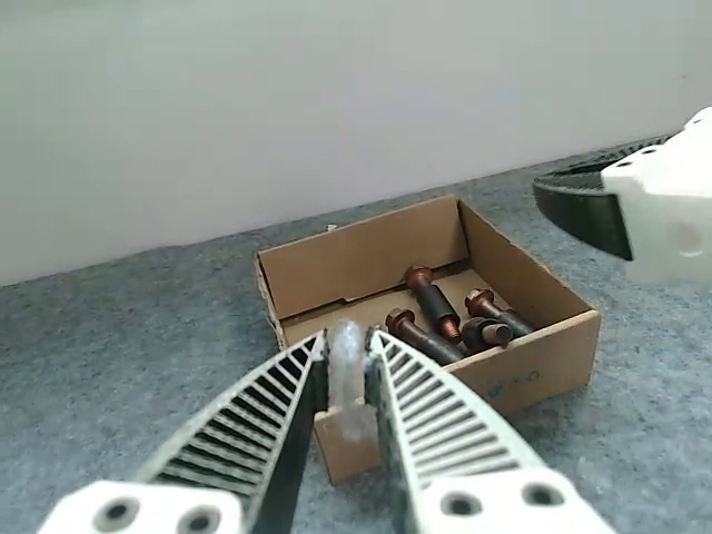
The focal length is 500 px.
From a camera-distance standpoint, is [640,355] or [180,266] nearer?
[640,355]

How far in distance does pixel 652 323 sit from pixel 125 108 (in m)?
0.417

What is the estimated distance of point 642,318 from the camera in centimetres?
31.1

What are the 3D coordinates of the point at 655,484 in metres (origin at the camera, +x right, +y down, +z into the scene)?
(0.135, 0.098, 0.226)

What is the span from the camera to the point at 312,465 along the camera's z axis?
0.856ft

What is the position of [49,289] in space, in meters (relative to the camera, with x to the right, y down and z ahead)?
(-0.271, 0.021, 0.445)

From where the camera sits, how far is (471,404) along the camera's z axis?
9.8 cm

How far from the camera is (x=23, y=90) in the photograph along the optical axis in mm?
390

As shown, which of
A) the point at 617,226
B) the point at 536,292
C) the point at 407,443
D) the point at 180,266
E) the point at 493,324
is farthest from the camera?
the point at 180,266

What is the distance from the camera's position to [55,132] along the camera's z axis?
41.0 centimetres

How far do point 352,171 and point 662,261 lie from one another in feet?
1.117

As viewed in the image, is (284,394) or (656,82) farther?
(656,82)

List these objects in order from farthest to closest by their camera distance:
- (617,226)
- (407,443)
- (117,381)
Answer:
(117,381)
(617,226)
(407,443)

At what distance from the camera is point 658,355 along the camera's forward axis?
11.24 inches

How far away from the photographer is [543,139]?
1.638 feet

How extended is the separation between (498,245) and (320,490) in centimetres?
18.6

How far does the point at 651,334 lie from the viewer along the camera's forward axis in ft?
0.982

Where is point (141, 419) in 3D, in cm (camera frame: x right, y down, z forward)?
(-12.9, 9.3, 30.4)

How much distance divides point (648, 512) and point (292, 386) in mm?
192

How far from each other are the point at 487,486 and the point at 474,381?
171mm

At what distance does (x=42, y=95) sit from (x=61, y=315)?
0.175 meters

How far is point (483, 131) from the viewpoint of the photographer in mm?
483

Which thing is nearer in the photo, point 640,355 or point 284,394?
point 284,394
